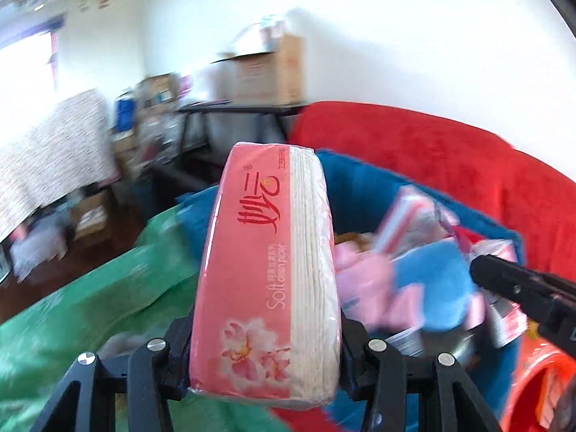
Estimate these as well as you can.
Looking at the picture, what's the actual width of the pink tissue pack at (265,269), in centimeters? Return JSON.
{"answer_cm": 5.1}
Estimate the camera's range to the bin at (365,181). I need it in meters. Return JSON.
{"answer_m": 0.544}
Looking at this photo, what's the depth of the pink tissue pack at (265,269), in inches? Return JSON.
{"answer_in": 3.7}
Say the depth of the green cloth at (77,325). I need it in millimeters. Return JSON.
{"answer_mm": 506}
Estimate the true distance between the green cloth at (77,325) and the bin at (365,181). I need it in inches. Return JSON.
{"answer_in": 33.1}
